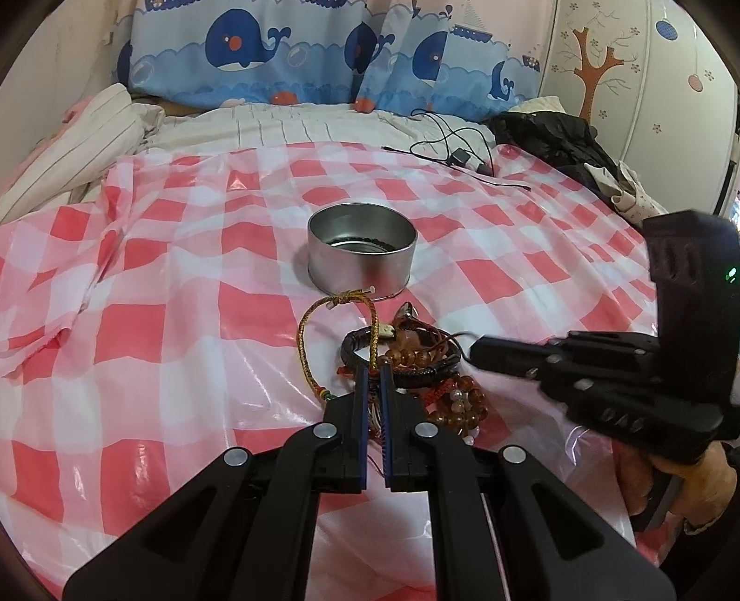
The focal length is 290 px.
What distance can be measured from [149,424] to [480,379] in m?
0.215

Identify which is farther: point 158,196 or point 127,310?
point 158,196

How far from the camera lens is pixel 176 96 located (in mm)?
533

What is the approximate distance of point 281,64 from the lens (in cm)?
67.1

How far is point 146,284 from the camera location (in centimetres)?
18.0

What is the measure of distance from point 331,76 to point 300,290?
3.126 ft

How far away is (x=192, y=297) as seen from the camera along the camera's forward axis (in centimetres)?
16.8

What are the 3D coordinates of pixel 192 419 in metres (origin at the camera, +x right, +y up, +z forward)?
(-0.096, -0.064, 0.124)

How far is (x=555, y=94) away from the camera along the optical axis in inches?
41.38

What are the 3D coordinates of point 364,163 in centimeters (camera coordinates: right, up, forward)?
(-1.0, 25.5, 49.2)

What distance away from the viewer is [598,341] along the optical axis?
130 millimetres

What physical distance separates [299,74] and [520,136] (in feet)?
2.479

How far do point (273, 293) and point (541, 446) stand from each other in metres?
0.227

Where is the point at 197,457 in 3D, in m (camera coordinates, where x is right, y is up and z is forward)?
(-0.089, -0.081, 0.111)

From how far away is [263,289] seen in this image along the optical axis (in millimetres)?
212

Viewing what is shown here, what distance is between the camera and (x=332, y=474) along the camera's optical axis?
66 mm

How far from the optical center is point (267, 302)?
0.660ft

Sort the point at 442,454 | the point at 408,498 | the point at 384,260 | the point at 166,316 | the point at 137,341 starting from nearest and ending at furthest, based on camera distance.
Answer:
the point at 442,454 → the point at 408,498 → the point at 137,341 → the point at 166,316 → the point at 384,260

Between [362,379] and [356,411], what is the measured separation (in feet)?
0.068

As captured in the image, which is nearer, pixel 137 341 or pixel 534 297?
pixel 137 341

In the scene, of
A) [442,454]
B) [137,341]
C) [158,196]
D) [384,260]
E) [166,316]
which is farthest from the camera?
[158,196]

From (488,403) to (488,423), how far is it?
1.6cm
